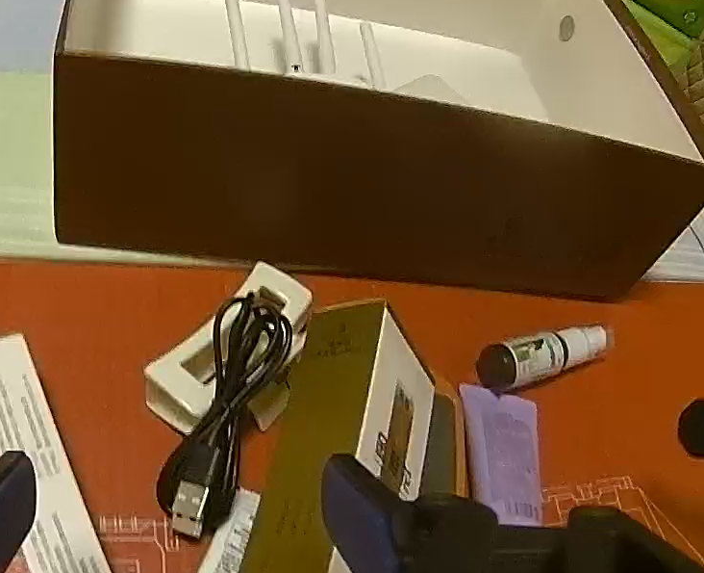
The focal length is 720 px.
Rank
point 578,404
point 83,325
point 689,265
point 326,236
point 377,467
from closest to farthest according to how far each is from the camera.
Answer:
1. point 377,467
2. point 83,325
3. point 326,236
4. point 578,404
5. point 689,265

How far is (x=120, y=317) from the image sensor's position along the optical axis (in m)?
0.324

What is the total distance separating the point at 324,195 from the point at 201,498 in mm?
146

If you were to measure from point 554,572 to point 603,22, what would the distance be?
18.01 inches

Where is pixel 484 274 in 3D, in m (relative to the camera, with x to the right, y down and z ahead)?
(0.075, -0.006, 0.398)

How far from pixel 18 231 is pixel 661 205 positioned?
13.32 inches

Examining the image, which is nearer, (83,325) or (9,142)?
(83,325)

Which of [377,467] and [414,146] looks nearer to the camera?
[377,467]

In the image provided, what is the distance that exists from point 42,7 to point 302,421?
1.167 feet

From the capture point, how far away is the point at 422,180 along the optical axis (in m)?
0.327

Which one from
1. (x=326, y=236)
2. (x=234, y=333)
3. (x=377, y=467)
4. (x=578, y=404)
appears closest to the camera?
(x=377, y=467)

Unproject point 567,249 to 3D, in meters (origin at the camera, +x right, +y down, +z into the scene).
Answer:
(0.122, -0.020, 0.388)

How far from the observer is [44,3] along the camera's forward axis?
44.0cm

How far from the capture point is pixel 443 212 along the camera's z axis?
34.9 centimetres

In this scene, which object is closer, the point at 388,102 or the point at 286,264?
the point at 388,102

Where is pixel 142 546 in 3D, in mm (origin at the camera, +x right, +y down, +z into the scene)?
(-80, 105, 266)

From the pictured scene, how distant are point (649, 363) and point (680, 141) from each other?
0.134 metres

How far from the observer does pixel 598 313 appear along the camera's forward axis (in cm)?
43.4

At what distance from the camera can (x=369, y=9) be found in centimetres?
52.3

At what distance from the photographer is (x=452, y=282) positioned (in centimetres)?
40.2

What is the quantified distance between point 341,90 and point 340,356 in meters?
0.104

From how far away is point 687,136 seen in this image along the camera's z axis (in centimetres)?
38.6

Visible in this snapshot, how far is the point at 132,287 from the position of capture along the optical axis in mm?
336
